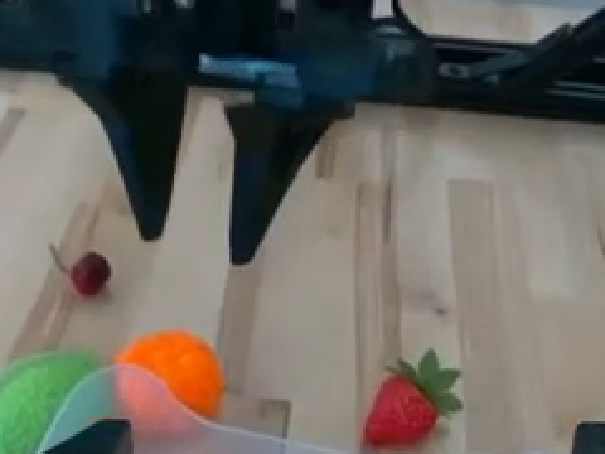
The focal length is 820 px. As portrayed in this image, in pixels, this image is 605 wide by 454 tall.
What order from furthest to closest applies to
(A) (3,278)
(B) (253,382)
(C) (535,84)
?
(C) (535,84) > (A) (3,278) > (B) (253,382)

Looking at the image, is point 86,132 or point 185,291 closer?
point 185,291

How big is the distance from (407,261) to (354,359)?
0.09m

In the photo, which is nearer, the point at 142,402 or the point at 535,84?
the point at 142,402

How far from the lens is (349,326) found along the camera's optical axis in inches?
17.57

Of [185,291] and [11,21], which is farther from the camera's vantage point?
[185,291]

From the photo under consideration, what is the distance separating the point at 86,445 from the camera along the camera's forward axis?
0.09 meters

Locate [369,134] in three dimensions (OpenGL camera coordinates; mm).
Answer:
(46, 63, -586)

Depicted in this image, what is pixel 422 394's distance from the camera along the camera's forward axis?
382 mm

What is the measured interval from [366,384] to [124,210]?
0.19 m

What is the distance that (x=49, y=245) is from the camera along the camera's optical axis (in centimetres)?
47.7

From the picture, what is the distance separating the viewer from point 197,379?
36.9 cm

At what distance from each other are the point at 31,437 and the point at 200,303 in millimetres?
138

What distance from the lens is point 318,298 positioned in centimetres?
46.0

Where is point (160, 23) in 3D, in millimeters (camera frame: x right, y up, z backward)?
(-47, 66, -275)

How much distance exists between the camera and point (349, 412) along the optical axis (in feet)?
1.32

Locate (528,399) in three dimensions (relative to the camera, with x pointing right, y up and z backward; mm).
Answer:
(116, -89, -417)

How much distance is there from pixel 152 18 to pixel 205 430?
0.19 m

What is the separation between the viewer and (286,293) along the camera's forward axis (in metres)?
0.46

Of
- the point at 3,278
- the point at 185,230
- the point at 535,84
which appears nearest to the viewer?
the point at 3,278

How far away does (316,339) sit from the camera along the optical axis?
0.44 m

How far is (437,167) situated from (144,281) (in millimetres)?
219

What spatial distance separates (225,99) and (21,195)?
0.546ft
